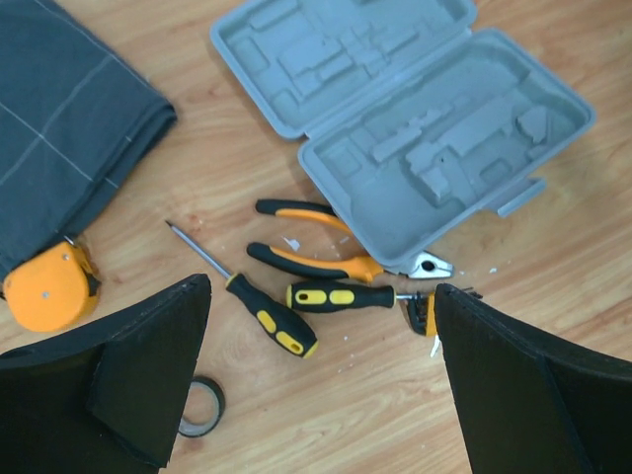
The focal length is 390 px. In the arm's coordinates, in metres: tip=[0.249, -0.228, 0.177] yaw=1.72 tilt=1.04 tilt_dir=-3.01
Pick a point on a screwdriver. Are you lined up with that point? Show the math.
Screwdriver: at (310, 296)
Spot straight below the gripper: (317, 297)
Offset right in the image ≈ -0.005 m
Offset up in the image ≈ 0.001 m
Image right, in the arm's axes = (cos(yaw), sin(yaw)) = (cos(1.72), sin(1.72)) = (-0.149, 0.989)
Image up, in the arm's axes = (-sin(yaw), cos(yaw)) = (-0.989, -0.149)
Move = offset right · image right + offset up · image up = -0.005 · (-0.149, 0.989) + 0.001 · (-0.989, -0.149) = (0.000, -0.005) m
Goal = tip + move = (0.249, -0.228) + (0.000, -0.005) = (0.249, -0.233) m
Length of the move = √(0.000² + (-0.005)²) = 0.005 m
Lined up (within 0.02 m)? 0.005 < 0.02, so yes
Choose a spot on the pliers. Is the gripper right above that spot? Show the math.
Pliers: at (362, 269)
Spot straight below the gripper: (317, 297)
Offset right in the image ≈ 0.034 m
Offset up in the image ≈ 0.022 m
Image right, in the arm's axes = (cos(yaw), sin(yaw)) = (cos(1.72), sin(1.72)) = (-0.149, 0.989)
Image up, in the arm's axes = (-sin(yaw), cos(yaw)) = (-0.989, -0.149)
Move = offset right · image right + offset up · image up = 0.034 · (-0.149, 0.989) + 0.022 · (-0.989, -0.149) = (-0.027, 0.030) m
Goal = tip + move = (0.249, -0.228) + (-0.027, 0.030) = (0.222, -0.198) m
Length of the move = √((-0.027)² + 0.030²) = 0.040 m
Lined up (within 0.02 m)? 0.040 ≥ 0.02, so no
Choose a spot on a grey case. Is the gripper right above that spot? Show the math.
Grey case: at (429, 118)
Spot straight below the gripper: (317, 297)
Offset right in the image ≈ 0.085 m
Offset up in the image ≈ 0.142 m
Image right, in the arm's axes = (cos(yaw), sin(yaw)) = (cos(1.72), sin(1.72)) = (-0.149, 0.989)
Image up, in the arm's axes = (-sin(yaw), cos(yaw)) = (-0.989, -0.149)
Move = offset right · image right + offset up · image up = 0.085 · (-0.149, 0.989) + 0.142 · (-0.989, -0.149) = (-0.153, 0.063) m
Goal = tip + move = (0.249, -0.228) + (-0.153, 0.063) = (0.096, -0.165) m
Length of the move = √((-0.153)² + 0.063²) = 0.165 m
Lined up (within 0.02 m)? 0.165 ≥ 0.02, so no
